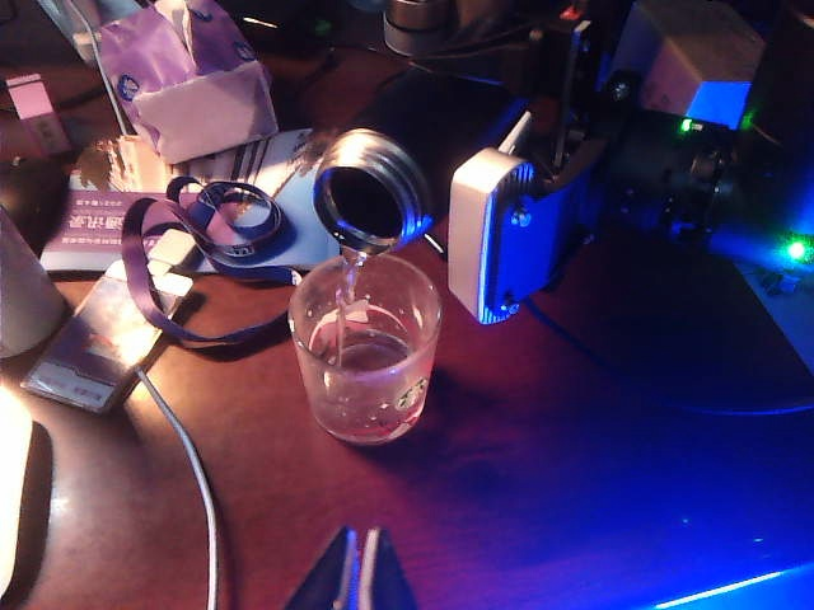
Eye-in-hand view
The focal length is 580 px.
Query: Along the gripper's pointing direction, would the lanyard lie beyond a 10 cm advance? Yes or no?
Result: Yes
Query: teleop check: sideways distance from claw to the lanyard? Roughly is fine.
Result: Something like 13 cm to the left.
